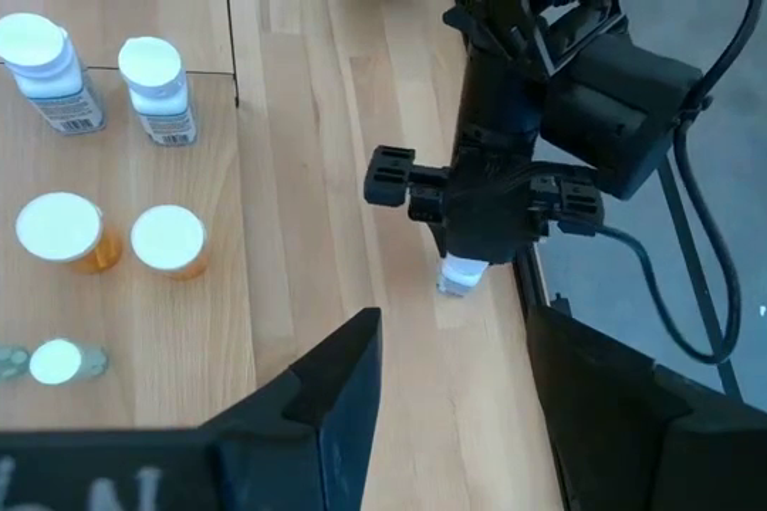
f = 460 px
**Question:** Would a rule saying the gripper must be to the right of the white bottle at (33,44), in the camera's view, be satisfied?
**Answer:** yes

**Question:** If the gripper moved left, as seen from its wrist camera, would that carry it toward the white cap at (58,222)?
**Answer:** yes

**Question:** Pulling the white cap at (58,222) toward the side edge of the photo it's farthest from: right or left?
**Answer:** right

